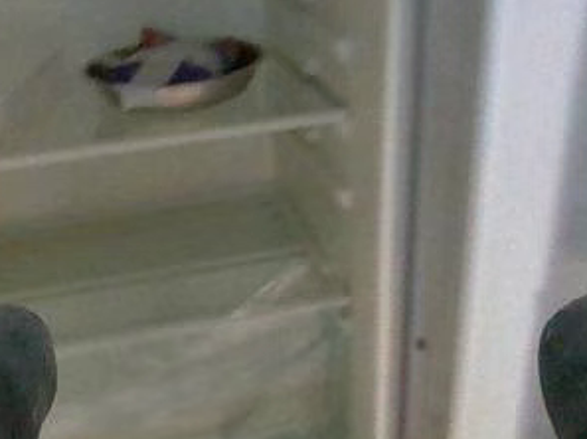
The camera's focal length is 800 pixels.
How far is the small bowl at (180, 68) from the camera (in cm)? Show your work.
Actual size ≈ 15.3 cm
Opposite edges: (85, 72), (257, 66)
Size in pixels = √((257 − 85)² + (72 − 66)²) = 172 px
Depth = focal length × actual size ÷ size in pixels = 800 × 15.3 ÷ 172 = 71.2 cm
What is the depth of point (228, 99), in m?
0.701
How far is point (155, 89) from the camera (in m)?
0.670
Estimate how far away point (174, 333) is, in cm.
75.9
